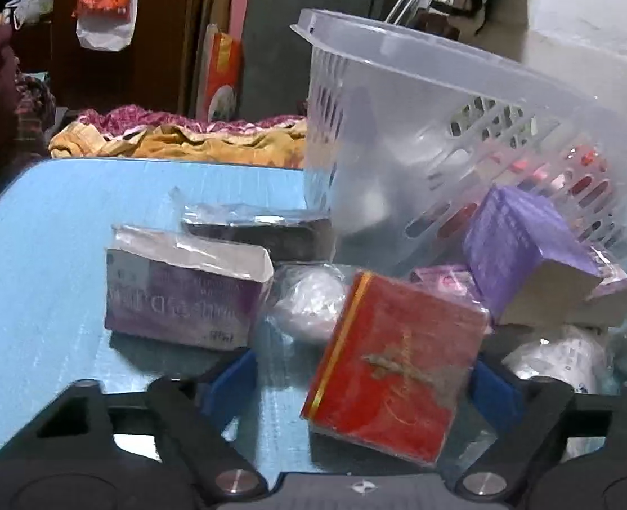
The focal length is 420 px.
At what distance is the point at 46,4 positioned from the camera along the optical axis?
168.1 cm

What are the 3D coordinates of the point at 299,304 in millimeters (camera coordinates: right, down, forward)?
(-6, 19, 166)

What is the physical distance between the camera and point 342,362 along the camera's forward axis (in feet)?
0.453

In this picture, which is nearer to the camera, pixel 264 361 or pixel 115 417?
pixel 115 417

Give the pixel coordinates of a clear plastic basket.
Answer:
(501,132)

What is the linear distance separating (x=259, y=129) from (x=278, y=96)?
1568mm

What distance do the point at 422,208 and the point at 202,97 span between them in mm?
2398

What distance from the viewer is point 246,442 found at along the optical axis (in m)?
0.138

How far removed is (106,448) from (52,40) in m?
2.517

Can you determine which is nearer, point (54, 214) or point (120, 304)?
point (120, 304)

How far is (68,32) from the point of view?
5.763ft

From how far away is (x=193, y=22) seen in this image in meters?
2.024

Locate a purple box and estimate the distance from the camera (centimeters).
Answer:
(179,292), 15.5 centimeters

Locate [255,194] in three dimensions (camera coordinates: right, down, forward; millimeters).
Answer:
(-41, -42, 290)

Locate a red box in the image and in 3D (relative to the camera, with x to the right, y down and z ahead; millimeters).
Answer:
(395, 358), at (27, 34, 134)

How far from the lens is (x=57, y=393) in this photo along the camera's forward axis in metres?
0.136

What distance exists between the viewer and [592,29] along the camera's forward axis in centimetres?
75.4

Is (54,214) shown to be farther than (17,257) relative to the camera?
Yes

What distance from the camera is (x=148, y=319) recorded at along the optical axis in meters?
0.159

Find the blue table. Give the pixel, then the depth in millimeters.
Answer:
(22, 256), 194 millimeters

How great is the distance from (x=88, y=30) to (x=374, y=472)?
238.3 cm
